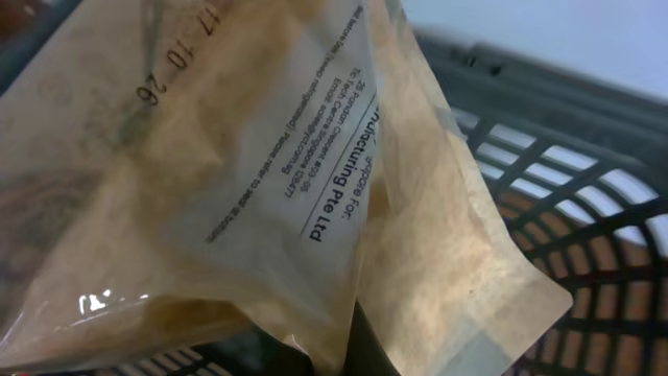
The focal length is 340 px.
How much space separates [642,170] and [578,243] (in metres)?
0.091

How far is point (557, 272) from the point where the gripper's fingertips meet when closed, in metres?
0.257

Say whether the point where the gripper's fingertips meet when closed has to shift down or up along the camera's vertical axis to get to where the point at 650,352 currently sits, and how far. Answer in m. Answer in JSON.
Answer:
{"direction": "down", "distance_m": 0.054}

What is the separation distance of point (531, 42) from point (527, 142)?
0.332 feet

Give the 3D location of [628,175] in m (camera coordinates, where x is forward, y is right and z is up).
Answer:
(0.189, 0.168, 0.006)

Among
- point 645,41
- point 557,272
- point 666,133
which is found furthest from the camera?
point 557,272

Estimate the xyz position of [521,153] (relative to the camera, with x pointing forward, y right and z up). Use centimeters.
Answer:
(22.2, 12.6, 2.2)

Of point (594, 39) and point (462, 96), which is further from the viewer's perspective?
point (594, 39)

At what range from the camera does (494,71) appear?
0.181 meters

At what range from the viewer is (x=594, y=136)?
18.0 cm

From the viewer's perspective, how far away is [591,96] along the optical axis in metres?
0.171

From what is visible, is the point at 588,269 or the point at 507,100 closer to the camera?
the point at 507,100

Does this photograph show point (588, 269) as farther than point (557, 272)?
No

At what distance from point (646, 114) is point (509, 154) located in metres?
0.073

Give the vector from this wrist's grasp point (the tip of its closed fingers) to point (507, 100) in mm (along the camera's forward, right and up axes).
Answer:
(95, 100, 83)

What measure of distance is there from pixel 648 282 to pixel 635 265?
0.014m

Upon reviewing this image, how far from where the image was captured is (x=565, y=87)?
0.173 meters

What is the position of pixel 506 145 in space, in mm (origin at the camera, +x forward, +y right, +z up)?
(223, 116, 27)

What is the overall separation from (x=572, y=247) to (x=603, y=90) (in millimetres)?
136

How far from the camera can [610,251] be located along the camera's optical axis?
0.227 metres

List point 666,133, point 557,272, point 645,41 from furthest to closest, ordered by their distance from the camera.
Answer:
point 557,272 > point 645,41 > point 666,133

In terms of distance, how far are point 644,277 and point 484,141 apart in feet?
0.405

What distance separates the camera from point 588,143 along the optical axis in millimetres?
185

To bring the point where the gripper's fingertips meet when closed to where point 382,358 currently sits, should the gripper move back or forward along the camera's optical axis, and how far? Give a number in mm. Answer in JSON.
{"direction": "back", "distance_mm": 33}

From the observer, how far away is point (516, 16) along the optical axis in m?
0.250

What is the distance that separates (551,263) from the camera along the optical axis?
279 millimetres

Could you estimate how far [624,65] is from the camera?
0.795 ft
